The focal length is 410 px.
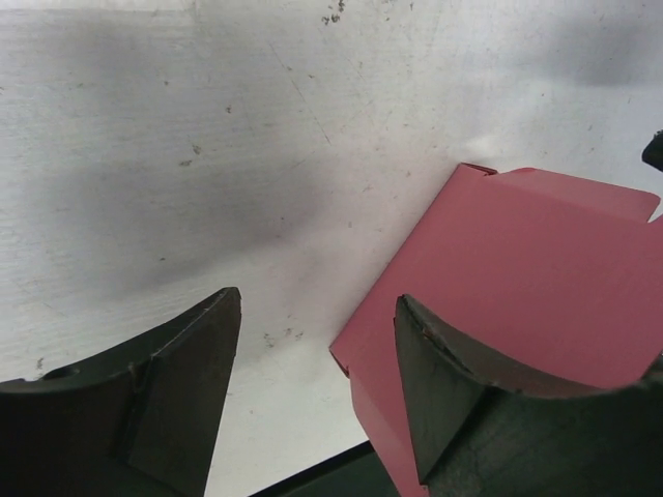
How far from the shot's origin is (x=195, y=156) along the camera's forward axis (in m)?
0.154

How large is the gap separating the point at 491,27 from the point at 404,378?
17.0 centimetres

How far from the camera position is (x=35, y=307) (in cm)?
15.0

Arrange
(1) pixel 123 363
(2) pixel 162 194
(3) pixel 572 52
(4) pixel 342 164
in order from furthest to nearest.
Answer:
(3) pixel 572 52
(4) pixel 342 164
(2) pixel 162 194
(1) pixel 123 363

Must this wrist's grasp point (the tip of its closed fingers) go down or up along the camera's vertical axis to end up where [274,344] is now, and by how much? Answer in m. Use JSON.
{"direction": "down", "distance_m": 0.030}

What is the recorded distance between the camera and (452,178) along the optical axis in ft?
0.719

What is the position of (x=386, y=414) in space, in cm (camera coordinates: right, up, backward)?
(2.5, -7.1, -17.9)

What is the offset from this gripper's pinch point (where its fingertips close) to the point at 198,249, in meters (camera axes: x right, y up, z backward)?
(-0.050, 0.019, -0.021)

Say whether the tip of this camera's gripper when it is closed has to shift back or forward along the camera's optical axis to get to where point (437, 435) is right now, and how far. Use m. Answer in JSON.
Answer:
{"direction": "back", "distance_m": 0.060}

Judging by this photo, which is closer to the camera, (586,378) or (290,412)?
(586,378)

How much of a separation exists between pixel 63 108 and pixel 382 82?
0.122m

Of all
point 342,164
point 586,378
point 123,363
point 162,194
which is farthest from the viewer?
point 342,164

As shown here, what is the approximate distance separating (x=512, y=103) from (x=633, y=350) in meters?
0.146

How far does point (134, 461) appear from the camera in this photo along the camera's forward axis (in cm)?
7.3

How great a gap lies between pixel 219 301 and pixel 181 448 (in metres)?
0.044

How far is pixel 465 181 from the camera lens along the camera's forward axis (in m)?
0.211

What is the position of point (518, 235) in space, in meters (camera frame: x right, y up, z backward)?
(0.081, 0.008, -0.173)

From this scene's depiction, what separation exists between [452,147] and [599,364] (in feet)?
0.409

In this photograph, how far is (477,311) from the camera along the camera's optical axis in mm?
173

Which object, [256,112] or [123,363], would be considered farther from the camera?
[256,112]

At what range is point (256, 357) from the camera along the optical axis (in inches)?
8.24

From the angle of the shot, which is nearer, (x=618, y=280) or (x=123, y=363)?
(x=123, y=363)

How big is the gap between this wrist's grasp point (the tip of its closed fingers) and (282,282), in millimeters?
52

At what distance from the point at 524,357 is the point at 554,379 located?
0.274 ft

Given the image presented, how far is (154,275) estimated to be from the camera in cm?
16.6

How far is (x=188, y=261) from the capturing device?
0.559 ft

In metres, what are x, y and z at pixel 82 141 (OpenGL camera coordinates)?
(-0.083, 0.037, -0.135)
